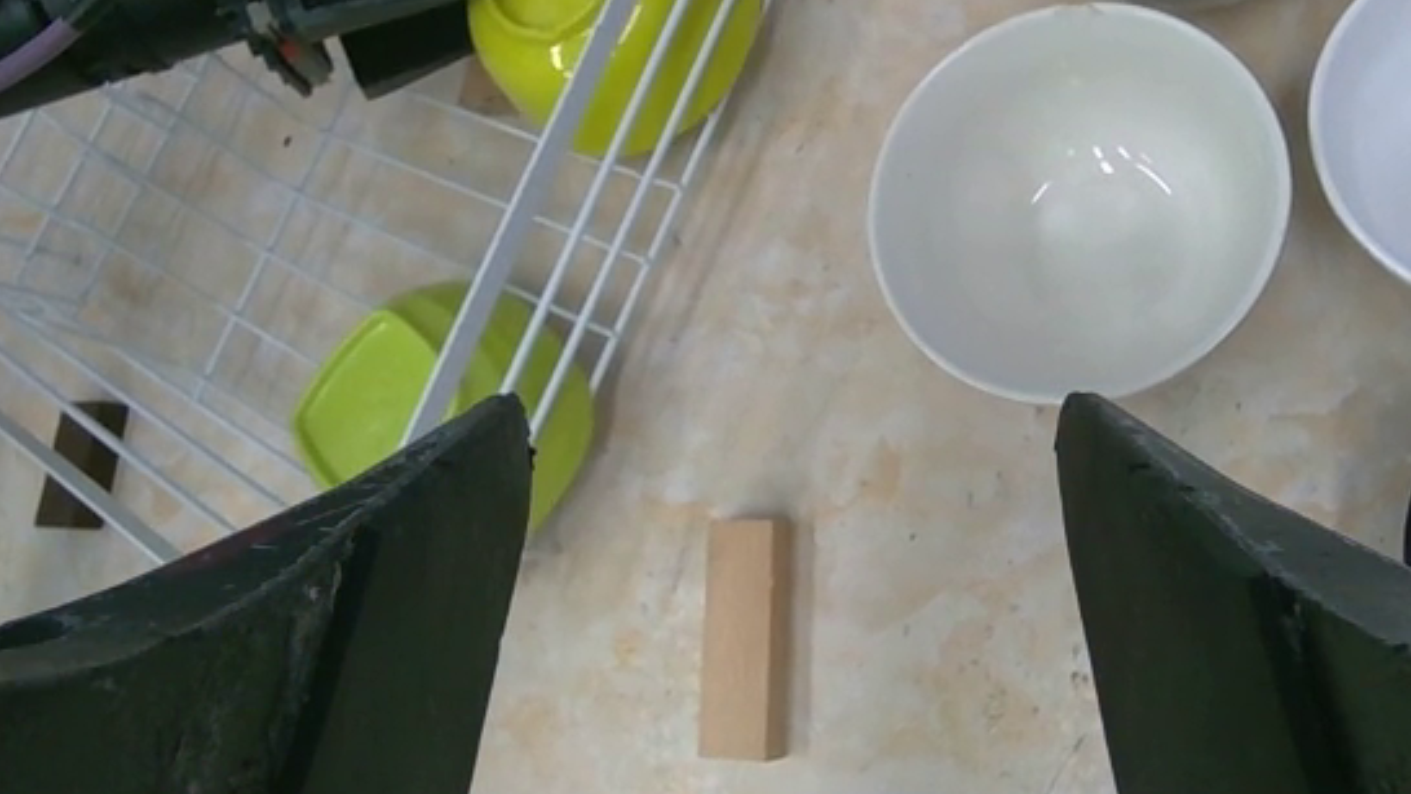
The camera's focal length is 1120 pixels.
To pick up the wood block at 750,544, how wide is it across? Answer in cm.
It's about 2.8 cm across.
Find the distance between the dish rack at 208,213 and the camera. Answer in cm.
Around 55.7 cm.
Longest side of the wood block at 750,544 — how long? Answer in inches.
Maybe 2.9 in.
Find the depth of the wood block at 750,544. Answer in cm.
I'd estimate 37.1 cm.
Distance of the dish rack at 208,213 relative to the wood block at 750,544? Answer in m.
About 0.359 m apart.
